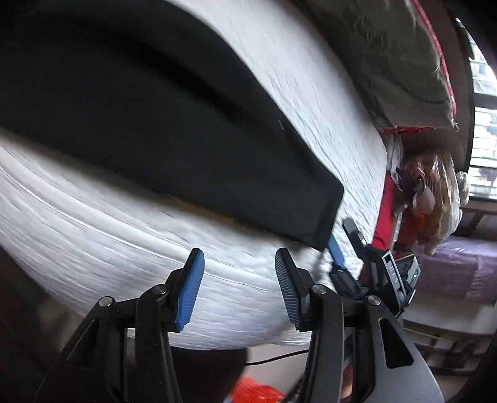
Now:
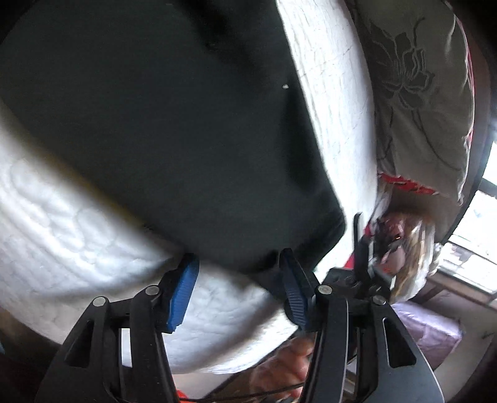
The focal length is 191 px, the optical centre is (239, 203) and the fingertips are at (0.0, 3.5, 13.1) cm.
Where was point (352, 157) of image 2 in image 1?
[343, 132]
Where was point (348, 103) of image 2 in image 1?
[325, 97]
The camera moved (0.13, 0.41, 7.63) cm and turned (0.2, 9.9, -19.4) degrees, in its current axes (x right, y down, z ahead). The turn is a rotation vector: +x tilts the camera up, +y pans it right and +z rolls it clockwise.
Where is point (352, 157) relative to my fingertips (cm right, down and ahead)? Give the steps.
Match in image 1: (343, 132)
Lens distortion: too large to triangulate
Depth: about 22.8 cm
Right of the camera: about 15.6 cm
Down from the camera: about -6.5 cm
From the fingertips = (right, down, depth) - fingertips = (15.6, -6.5, 22.8) - (0.0, 3.5, 13.1) = (15.6, -10.0, 9.7) cm
Is that point where the fingertips would close? no
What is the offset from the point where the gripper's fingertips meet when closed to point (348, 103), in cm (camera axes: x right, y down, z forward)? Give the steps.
Match in image 1: (325, 97)
Lens distortion: large, but it has little effect on this depth
Corrected for the turn = (325, 97) rotated by (-0.2, -9.9, 19.4) degrees = (316, 132)
Shift in x = 316 - 348 = -32 px
Pixels from centre = 316 - 239 = 77 px
Depth = (focal length * move right - pixels from centre * move ahead) / shift = (191 * 0.13 - 77 * 7.63) / (-32) = (24.83 - 587.51) / (-32) = -562.68 / (-32) = 17.6 cm
Right of the camera: about 12.8 cm
Down from the camera: about -11.8 cm
From the fingertips = (right, down, depth) - fingertips = (12.8, -11.8, 17.6) - (0.0, 3.5, 13.1) = (12.8, -15.3, 4.5) cm
Is that point where the fingertips would close? no
